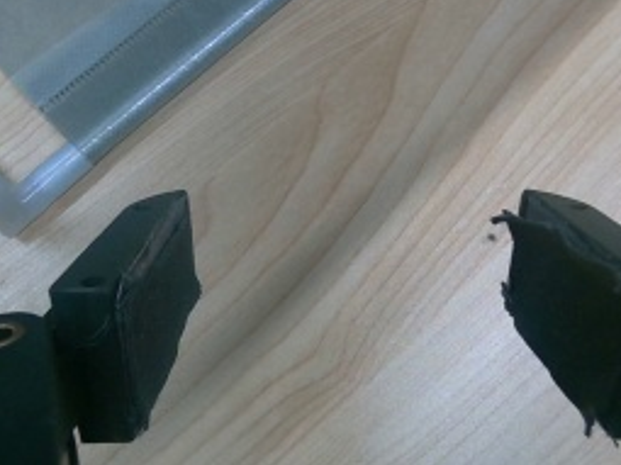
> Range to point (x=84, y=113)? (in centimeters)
18.4
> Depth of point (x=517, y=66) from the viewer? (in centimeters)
19.7
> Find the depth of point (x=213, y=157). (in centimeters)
18.4
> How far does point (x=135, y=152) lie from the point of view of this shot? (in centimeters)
18.3
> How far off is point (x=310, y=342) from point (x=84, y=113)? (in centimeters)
11.0
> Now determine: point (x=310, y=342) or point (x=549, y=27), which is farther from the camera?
point (x=549, y=27)
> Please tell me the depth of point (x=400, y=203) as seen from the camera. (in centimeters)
18.4
